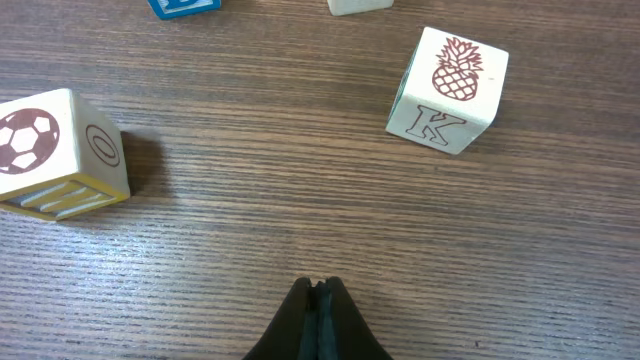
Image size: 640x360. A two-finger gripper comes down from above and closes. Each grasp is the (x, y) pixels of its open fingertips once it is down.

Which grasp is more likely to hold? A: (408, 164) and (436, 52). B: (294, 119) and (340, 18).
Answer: A

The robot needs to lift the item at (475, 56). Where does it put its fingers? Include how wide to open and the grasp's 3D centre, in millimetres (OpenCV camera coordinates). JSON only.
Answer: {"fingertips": [[370, 86], [498, 130]], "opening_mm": 53, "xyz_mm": [45, -29, 128]}

